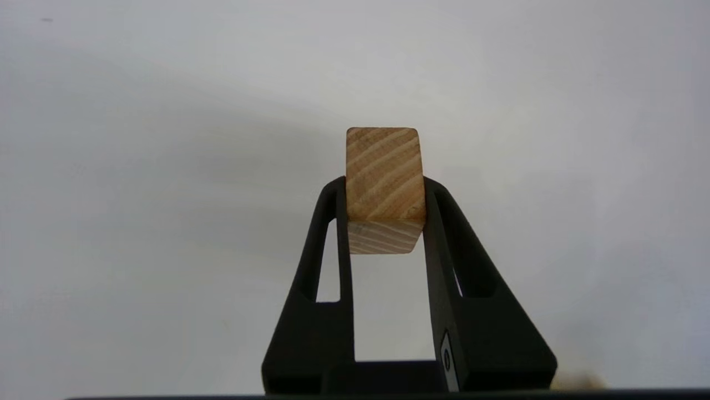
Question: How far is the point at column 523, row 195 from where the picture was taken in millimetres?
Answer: 264 mm

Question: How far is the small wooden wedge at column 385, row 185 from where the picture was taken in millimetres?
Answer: 119 mm

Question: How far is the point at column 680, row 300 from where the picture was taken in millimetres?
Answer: 318 mm

